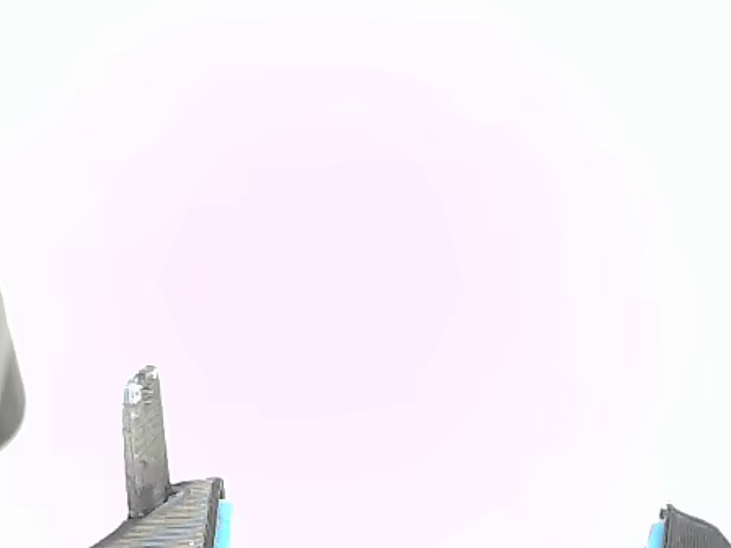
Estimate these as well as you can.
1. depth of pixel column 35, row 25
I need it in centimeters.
About 42.5 cm
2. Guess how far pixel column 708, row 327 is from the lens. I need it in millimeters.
About 390 mm
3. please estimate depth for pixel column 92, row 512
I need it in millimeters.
About 333 mm
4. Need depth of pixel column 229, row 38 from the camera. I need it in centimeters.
About 43.4 cm
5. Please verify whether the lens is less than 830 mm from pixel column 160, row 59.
Yes
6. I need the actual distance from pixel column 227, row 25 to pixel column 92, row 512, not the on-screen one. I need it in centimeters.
About 20.4 cm
